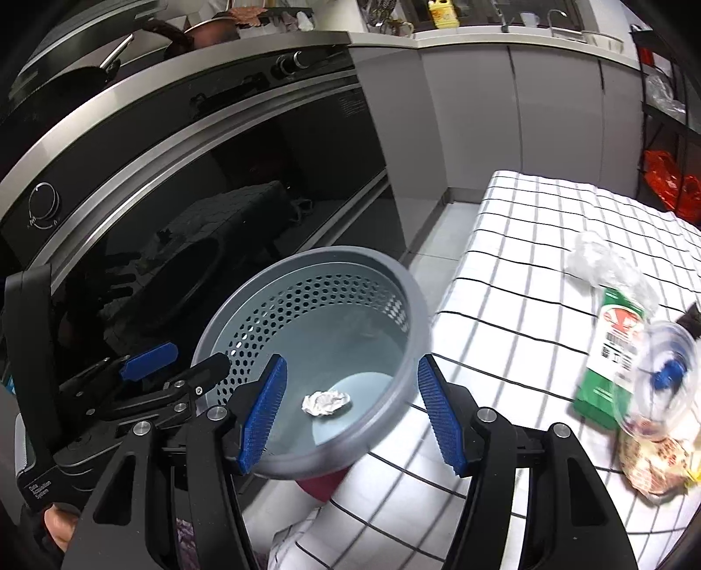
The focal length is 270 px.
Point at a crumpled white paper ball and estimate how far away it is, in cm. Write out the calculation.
Location: (326, 403)
Endpoints: (301, 407), (350, 398)
Size in pixels = sqrt((350 - 301)^2 + (407 - 398)^2) = 50 px
Real size ≈ 8.5 cm
Distance = focal length * real size / size in pixels = 270 * 8.5 / 50 = 45.9 cm
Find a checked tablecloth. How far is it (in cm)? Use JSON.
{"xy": [517, 272], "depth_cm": 24.7}
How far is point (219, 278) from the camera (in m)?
0.382
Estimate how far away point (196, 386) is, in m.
0.133
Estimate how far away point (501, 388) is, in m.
0.176
